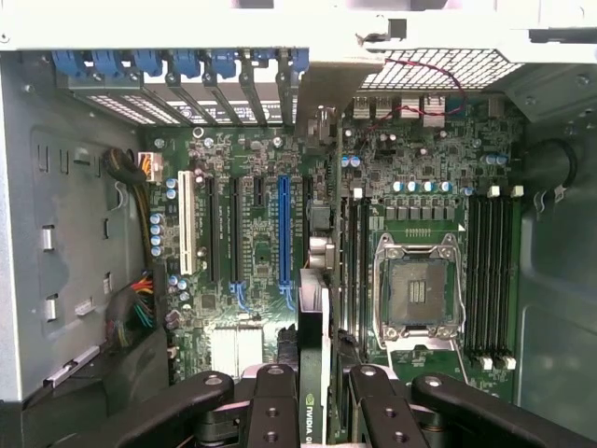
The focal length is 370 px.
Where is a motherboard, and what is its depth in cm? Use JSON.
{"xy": [403, 209], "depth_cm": 31.3}
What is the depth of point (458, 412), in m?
0.090
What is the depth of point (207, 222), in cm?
31.5
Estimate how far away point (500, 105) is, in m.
0.286
